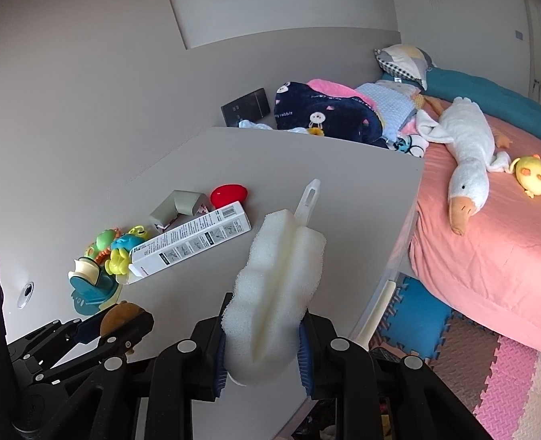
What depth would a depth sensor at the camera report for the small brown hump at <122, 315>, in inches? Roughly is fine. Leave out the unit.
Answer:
6
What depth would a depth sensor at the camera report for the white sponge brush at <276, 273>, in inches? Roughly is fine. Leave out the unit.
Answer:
4
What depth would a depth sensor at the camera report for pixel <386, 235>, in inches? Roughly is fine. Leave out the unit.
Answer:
9
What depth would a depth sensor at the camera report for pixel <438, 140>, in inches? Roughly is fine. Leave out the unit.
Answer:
29
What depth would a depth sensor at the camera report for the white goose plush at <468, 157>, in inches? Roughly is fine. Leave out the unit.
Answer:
24
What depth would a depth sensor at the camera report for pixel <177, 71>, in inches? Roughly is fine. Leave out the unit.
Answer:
18
